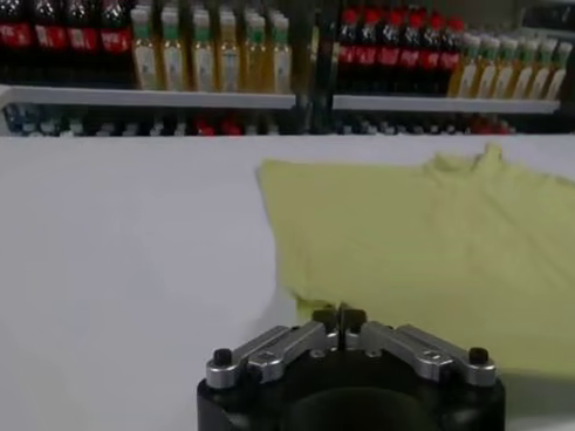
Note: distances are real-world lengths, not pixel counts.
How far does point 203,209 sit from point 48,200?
0.567 feet

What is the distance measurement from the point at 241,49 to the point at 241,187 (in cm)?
71.1

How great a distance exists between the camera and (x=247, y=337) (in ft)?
1.010

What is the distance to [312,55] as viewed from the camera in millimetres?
1007

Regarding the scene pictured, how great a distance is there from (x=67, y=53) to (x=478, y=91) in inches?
48.12

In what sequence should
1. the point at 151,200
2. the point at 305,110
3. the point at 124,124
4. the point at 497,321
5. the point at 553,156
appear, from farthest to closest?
the point at 124,124 → the point at 305,110 → the point at 553,156 → the point at 151,200 → the point at 497,321

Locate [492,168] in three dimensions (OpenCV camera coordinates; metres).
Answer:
(0.337, -0.078, 0.611)

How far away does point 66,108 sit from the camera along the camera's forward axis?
1223mm

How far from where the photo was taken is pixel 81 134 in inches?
44.78

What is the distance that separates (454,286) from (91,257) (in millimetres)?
353

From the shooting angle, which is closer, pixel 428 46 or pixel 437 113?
pixel 428 46

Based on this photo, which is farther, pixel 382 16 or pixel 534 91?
pixel 534 91

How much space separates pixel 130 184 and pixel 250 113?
88.4 centimetres

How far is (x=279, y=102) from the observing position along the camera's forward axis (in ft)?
3.698

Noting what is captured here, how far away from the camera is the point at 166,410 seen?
25.6 cm

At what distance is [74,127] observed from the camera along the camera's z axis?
115.3cm

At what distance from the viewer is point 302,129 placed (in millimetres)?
1121

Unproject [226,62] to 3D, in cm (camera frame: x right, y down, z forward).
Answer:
(-16.4, -41.7, 107.2)

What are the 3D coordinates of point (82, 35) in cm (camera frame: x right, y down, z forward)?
(-49.8, -43.8, 97.9)

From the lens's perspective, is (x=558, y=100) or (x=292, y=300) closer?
(x=292, y=300)

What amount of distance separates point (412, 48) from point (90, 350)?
1181 millimetres

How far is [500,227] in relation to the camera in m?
0.467

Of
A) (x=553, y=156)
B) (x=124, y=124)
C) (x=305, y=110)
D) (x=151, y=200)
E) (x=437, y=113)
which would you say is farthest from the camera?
(x=437, y=113)
